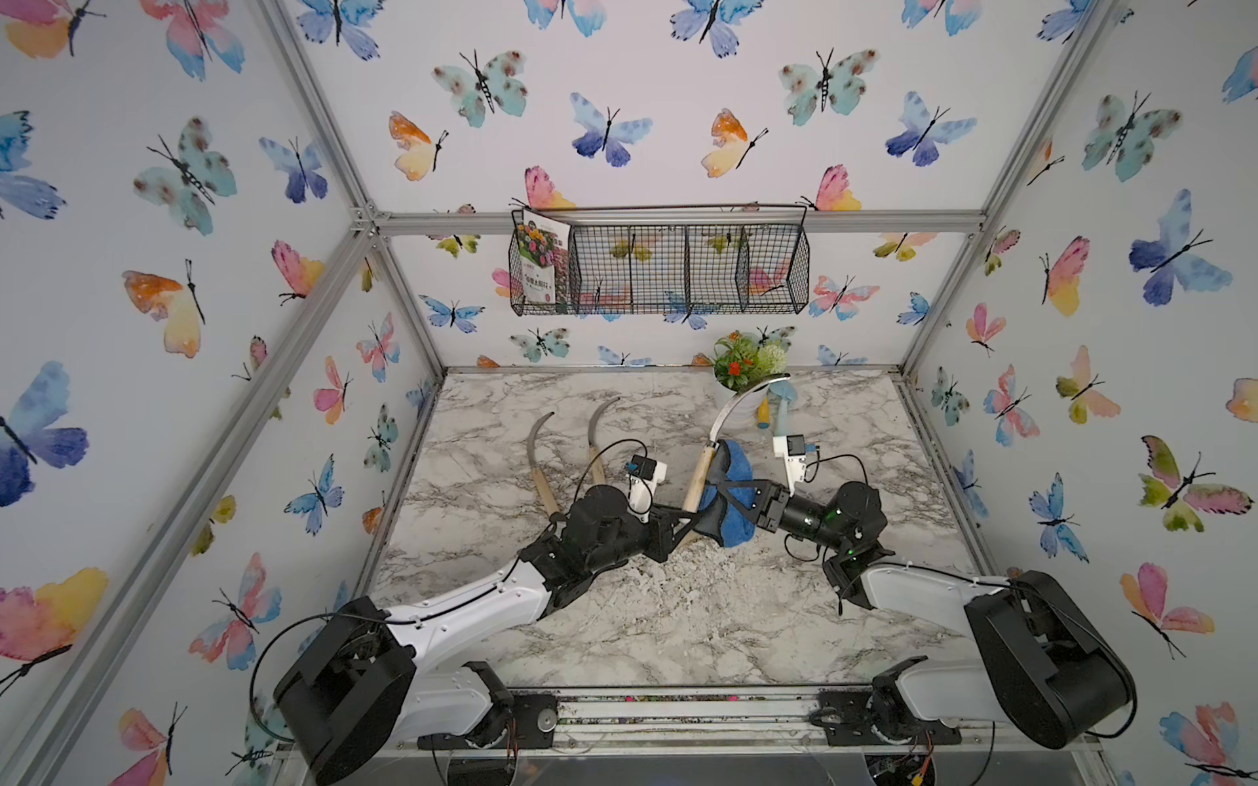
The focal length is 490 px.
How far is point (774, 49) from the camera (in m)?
0.764
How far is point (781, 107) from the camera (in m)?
0.822
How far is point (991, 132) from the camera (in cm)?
84.6
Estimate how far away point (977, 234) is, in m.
0.960
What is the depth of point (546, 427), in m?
1.121
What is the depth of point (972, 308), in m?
1.023
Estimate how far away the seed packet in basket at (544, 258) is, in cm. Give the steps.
Endpoints: (544, 215), (544, 302)
True size ≈ 15.5 cm
Size in pixels = 302 - 215 = 87 px
Depth = focal length * true size / size in pixels = 490 * 15.5 / 87 = 87.3 cm
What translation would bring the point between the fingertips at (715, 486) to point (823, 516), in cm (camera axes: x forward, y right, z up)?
-6.6, 14.2, -3.2
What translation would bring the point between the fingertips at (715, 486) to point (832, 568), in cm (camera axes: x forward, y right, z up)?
-7.4, 15.2, -10.3
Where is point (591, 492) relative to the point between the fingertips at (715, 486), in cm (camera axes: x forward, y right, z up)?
-12.8, -17.6, 1.1
